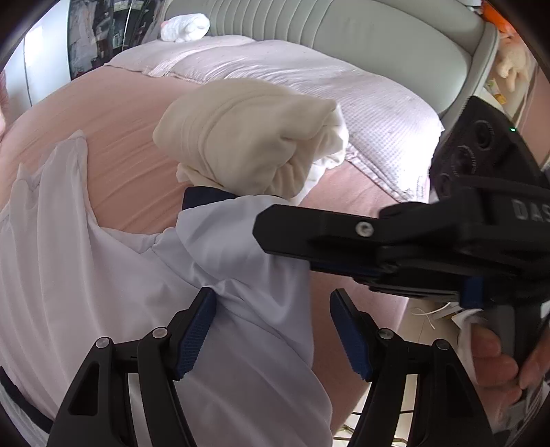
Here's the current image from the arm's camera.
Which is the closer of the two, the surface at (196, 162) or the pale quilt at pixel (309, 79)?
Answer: The surface at (196, 162).
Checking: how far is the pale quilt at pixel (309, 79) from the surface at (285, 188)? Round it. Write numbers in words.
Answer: Thirty-five centimetres.
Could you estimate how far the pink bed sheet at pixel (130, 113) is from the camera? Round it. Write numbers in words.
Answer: Twenty-seven centimetres.
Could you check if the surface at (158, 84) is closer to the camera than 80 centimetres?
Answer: Yes.
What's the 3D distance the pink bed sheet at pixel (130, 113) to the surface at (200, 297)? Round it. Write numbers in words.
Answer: Thirty-seven centimetres.
